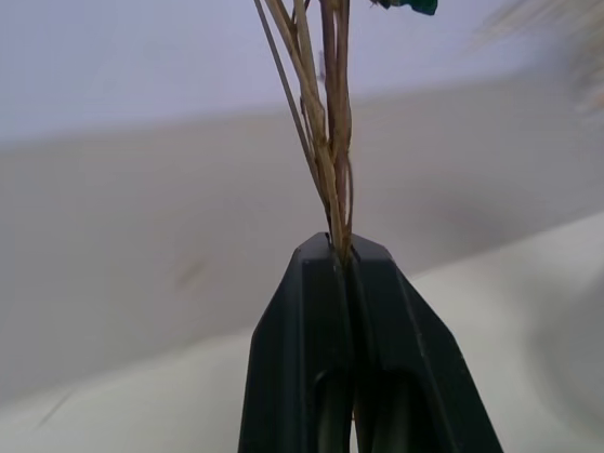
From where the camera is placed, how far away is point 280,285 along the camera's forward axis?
75mm

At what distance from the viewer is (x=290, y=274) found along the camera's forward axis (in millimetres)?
77

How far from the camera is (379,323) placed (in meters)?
0.068

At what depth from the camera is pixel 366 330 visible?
6.8 cm

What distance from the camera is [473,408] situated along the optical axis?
0.062 metres

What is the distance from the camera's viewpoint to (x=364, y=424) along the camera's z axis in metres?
0.069

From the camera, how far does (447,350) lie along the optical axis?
6.7cm

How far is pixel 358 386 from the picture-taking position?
0.068 meters

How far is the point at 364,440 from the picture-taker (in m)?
0.070
